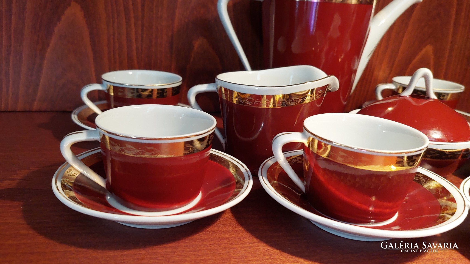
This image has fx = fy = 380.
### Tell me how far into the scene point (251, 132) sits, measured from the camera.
It's 26.6 cm away.

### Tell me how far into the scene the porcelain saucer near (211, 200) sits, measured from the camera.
It's 22.5 cm away.

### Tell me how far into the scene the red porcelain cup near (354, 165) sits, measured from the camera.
It's 19.9 cm away.

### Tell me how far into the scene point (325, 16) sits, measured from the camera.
It's 28.5 cm away.

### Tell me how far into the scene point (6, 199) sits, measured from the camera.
It's 22.2 cm away.

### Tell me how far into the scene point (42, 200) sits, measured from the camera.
It's 22.4 cm away.

